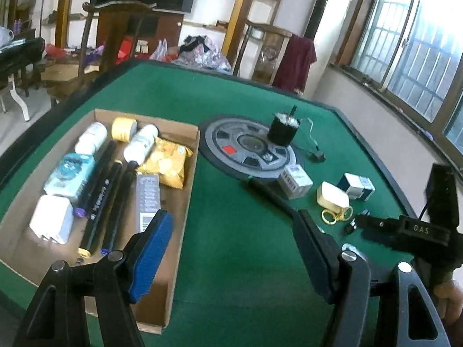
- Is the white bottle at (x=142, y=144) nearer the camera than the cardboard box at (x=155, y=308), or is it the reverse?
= cardboard box
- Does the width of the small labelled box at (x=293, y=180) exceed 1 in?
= Yep
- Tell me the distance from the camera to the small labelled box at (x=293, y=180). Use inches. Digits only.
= 12.2
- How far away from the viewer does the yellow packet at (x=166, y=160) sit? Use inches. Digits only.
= 10.7
